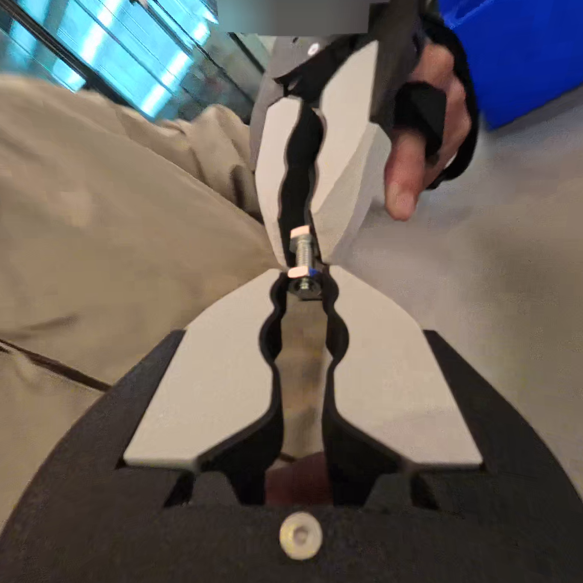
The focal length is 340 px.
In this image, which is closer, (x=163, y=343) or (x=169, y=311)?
(x=163, y=343)

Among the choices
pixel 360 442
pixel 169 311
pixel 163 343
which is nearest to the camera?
pixel 360 442

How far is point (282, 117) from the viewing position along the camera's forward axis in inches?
6.84

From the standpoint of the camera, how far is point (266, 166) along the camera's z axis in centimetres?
17.2

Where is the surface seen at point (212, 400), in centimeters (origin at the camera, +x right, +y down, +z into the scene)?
(-1.7, 2.3, 7.4)

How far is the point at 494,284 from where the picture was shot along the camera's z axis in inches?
8.79

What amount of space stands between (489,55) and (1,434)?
42.4cm

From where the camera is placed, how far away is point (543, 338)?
0.18 m

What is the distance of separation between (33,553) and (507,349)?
0.22 metres

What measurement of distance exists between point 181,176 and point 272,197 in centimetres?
23.7

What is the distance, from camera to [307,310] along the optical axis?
368mm

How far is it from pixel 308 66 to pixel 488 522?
18.9cm

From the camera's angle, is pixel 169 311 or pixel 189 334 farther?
pixel 169 311

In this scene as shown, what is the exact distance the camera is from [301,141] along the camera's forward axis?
167mm

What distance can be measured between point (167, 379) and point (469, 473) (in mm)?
64

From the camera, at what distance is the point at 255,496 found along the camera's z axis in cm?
22.5

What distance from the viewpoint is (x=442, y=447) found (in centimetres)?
6.3

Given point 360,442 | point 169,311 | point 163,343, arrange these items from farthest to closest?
1. point 169,311
2. point 163,343
3. point 360,442

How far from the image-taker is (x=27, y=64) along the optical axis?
3.49 meters

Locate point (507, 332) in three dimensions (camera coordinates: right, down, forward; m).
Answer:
(0.130, 0.024, 0.200)

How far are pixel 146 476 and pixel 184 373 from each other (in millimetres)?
24

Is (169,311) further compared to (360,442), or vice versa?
(169,311)

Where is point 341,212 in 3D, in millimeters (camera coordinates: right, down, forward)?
(20, -31, 136)
